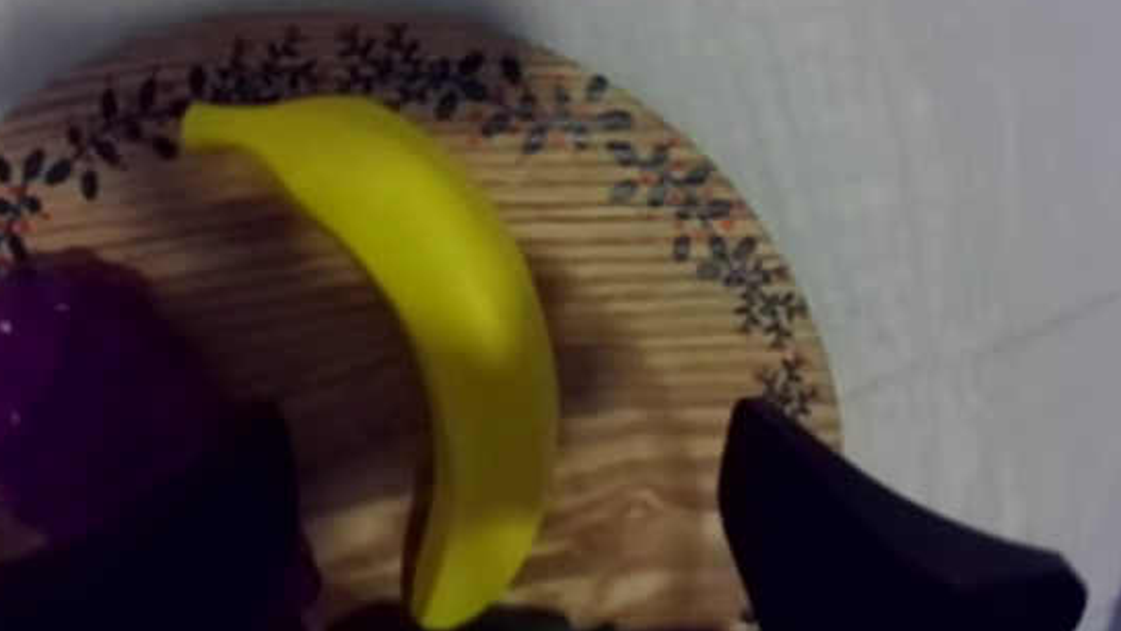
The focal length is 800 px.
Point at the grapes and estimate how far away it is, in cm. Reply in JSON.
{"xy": [54, 388], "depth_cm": 15.9}
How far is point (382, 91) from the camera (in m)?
0.210
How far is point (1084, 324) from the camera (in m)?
0.282
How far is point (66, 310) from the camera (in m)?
0.163
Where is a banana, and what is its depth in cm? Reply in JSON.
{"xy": [446, 304], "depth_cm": 18.5}
